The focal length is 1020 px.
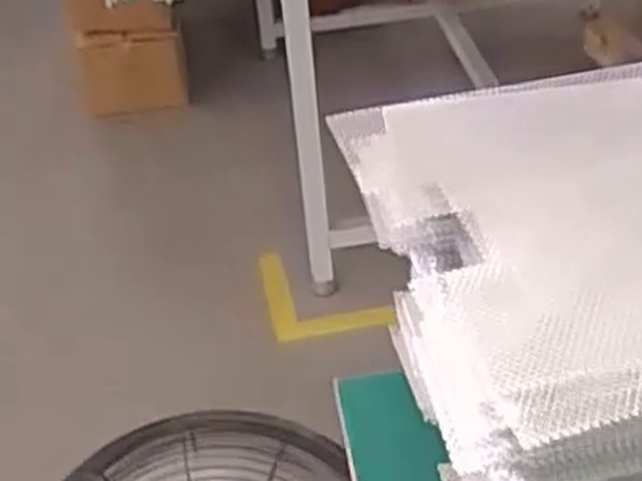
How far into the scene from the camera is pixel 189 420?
1135mm

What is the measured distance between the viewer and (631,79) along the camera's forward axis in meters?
0.628

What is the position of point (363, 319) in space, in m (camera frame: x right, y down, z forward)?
(0.079, 0.141, 1.788)

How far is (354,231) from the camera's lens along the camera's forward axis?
1.849 meters

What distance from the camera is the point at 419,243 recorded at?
56.3 centimetres

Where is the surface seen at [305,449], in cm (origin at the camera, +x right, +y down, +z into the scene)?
(-1.5, 22.5, 109.0)

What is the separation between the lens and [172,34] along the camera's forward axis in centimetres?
247.8

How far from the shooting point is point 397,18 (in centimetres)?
273.2

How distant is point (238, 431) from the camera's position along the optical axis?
1.112 m

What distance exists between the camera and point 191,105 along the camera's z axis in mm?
2640

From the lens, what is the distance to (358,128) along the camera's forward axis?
0.618 metres

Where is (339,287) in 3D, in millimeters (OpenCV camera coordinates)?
(39, 90, 1931)
